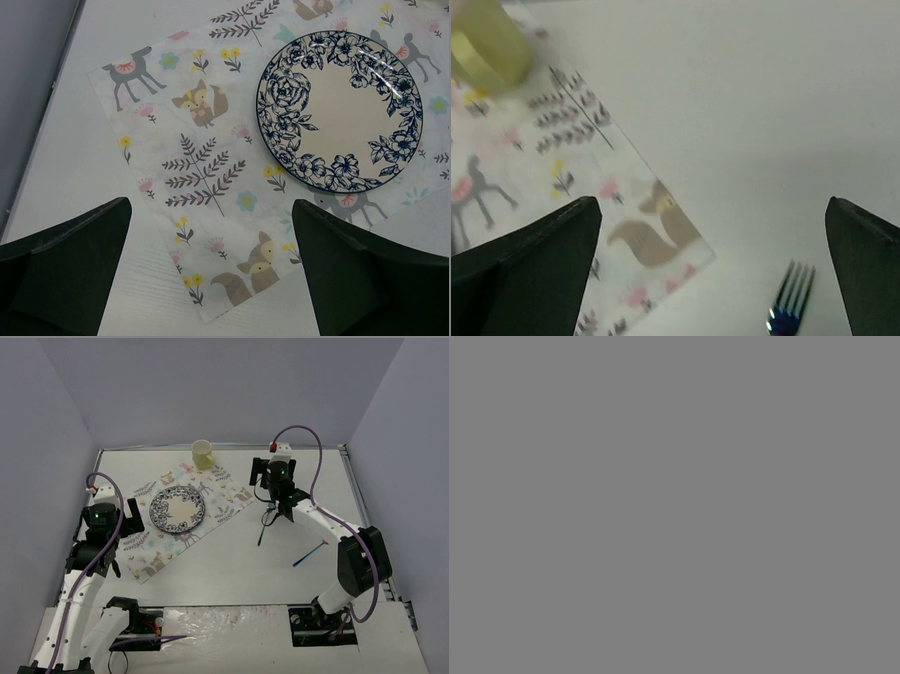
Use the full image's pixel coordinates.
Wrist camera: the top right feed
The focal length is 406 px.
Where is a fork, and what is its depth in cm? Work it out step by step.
Pixel: (785, 309)
Opposite edges: (765, 324), (797, 334)
Apparent size = sqrt((797 - 765)^2 + (334 - 324)^2) = 34 px
True size ≈ 2.3 cm
Depth = focal length * true size / apparent size = 406 * 2.3 / 34 = 27.5 cm
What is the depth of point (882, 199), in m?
0.310
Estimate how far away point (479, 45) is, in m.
0.336
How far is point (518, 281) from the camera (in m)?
0.090
